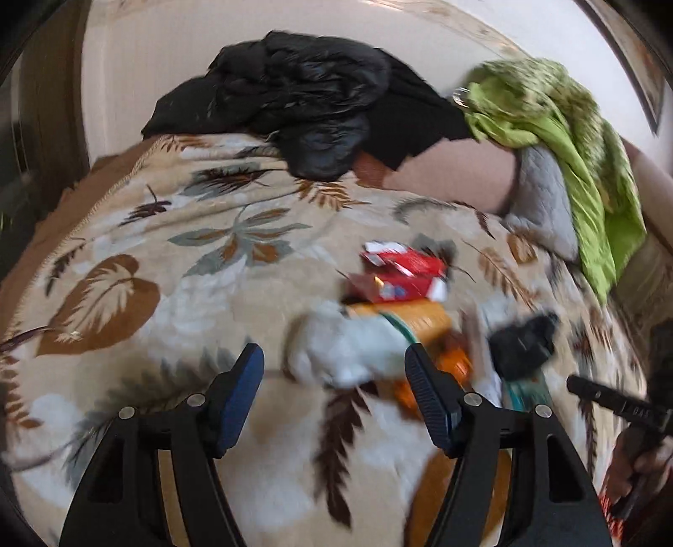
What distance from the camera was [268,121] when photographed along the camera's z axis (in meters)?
0.403

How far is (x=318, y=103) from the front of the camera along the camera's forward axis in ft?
1.275

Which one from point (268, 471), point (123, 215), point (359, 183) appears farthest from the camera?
point (359, 183)

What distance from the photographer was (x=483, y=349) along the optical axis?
18.1 cm

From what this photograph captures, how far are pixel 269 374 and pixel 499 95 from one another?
2.749 feet

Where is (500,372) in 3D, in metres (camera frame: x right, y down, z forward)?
(0.164, 0.091, 0.207)

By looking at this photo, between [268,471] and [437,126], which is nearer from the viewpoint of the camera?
[268,471]

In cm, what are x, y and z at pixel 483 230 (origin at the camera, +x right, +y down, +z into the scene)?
(32.0, -10.9, 48.8)

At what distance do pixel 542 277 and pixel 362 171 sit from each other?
0.453m

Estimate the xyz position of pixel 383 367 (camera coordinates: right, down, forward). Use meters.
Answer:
(0.036, 0.064, 0.182)

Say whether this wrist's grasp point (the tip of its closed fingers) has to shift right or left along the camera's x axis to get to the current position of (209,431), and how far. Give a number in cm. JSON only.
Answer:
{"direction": "left", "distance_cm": 3.8}

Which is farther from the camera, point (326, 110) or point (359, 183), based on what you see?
point (359, 183)

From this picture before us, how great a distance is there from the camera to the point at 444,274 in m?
0.341

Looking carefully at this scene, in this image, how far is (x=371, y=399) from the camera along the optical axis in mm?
199

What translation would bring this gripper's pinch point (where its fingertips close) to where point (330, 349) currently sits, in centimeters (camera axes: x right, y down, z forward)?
(-0.3, 1.3, 4.5)

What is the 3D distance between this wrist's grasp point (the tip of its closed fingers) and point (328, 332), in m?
0.051

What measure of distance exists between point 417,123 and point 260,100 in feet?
1.108

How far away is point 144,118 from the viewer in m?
0.550

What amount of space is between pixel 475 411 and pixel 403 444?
141 mm

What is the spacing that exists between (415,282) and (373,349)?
3.87 inches

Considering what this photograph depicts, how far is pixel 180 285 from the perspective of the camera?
228 millimetres

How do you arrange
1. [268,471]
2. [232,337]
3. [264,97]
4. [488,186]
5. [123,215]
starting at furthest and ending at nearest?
[488,186] → [264,97] → [123,215] → [232,337] → [268,471]

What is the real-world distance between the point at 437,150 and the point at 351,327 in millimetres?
514

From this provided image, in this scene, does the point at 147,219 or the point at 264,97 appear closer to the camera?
the point at 147,219

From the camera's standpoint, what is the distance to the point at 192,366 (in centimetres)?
17.5

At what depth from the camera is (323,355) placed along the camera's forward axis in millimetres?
176

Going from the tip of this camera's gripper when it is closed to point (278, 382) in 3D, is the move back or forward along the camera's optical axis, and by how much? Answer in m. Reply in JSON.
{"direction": "forward", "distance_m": 0.057}
